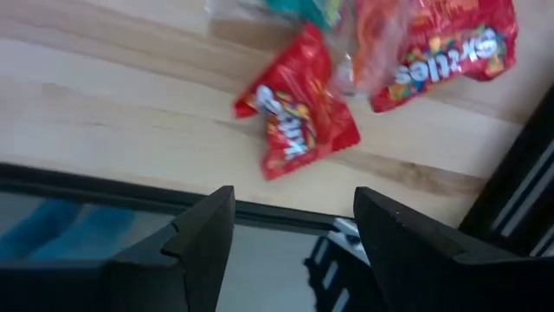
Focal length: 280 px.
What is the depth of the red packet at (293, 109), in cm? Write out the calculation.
Actual span ~ 6.4 cm
Edge pixels: (272, 60), (315, 160)
Apparent span = sqrt((315 - 272)**2 + (160 - 60)**2) = 109 px
Depth = focal length * actual span / apparent span = 280 * 6.4 / 109 = 16.4 cm
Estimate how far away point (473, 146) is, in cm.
19.6
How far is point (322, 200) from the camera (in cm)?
20.1
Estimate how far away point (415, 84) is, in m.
0.159
